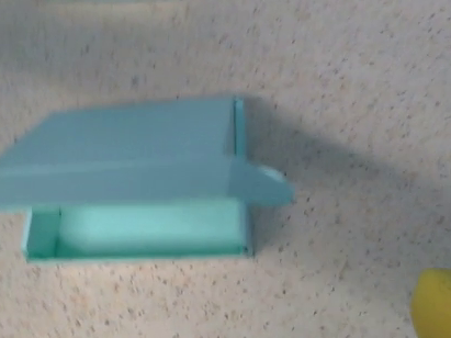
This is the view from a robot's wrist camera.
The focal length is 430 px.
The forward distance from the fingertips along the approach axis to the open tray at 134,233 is 180 mm.
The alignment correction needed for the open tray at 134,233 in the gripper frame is 44 mm to the left and 132 mm down.
